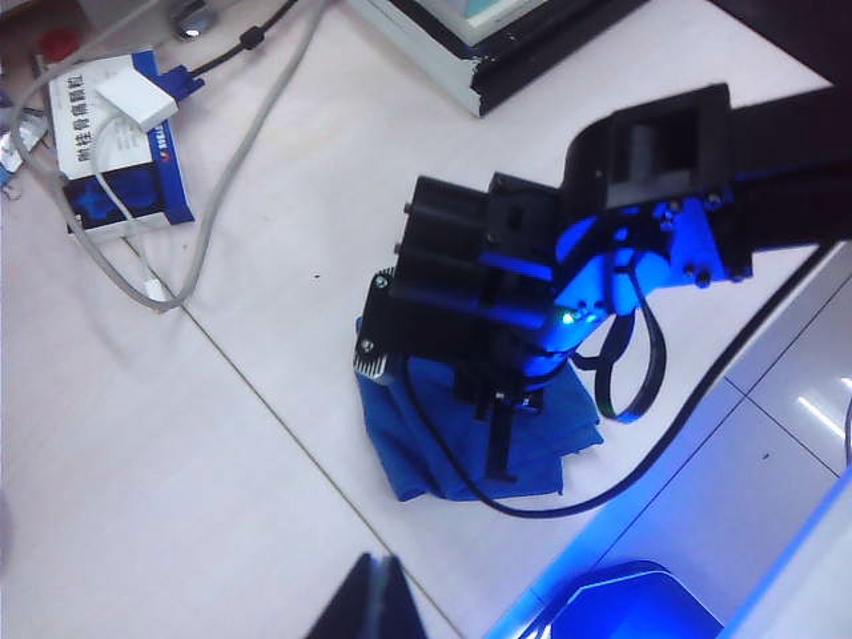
fingers to the rag located at column 439, row 454 how far
(in centimetres) No need to be exact. Digits only. Answer: 34
